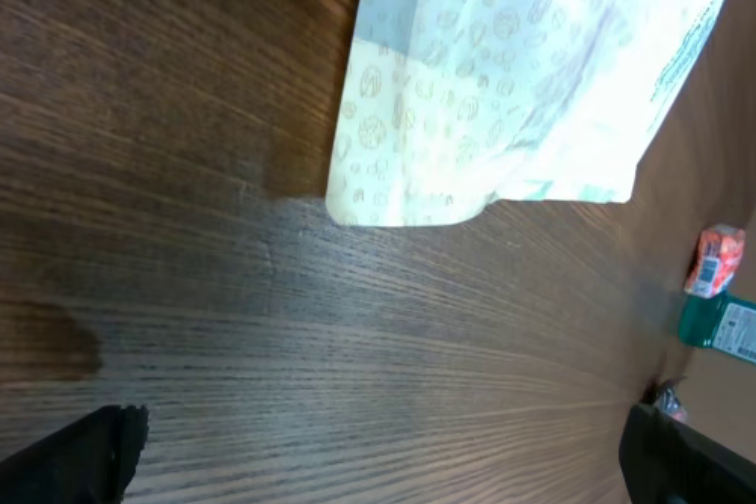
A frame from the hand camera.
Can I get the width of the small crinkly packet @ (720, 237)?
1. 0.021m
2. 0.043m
2
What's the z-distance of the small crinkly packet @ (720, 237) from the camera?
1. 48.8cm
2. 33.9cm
1
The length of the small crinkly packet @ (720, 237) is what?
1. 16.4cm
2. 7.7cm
2
